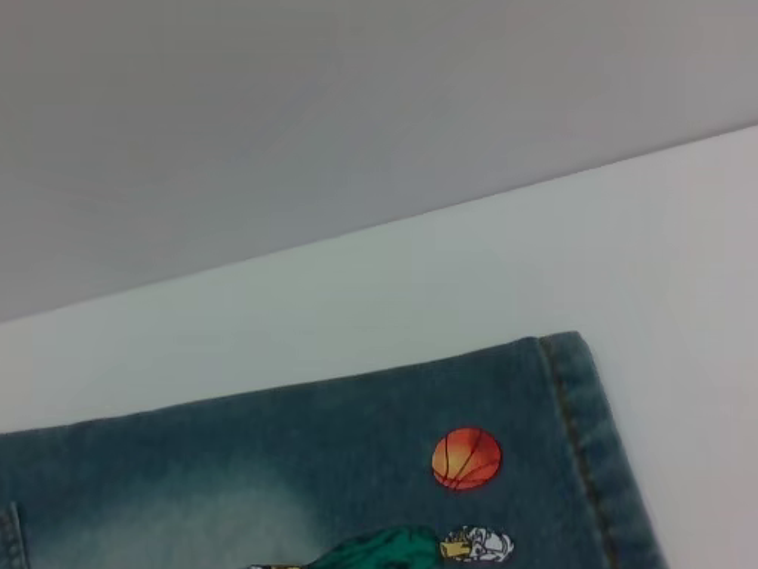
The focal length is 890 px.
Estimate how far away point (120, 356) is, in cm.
46.7
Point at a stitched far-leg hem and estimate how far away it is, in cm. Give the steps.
Pixel: (606, 483)
Opposite edges: (595, 522), (645, 506)
Span in pixels = √((645 − 595)² + (522 − 506)²) = 52 px
Physical span ≈ 1.6 cm
Distance from the camera = focal length × physical span ÷ span in pixels = 890 × 1.6 ÷ 52 = 27.4 cm
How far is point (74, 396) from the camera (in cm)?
45.6
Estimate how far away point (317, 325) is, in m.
0.420
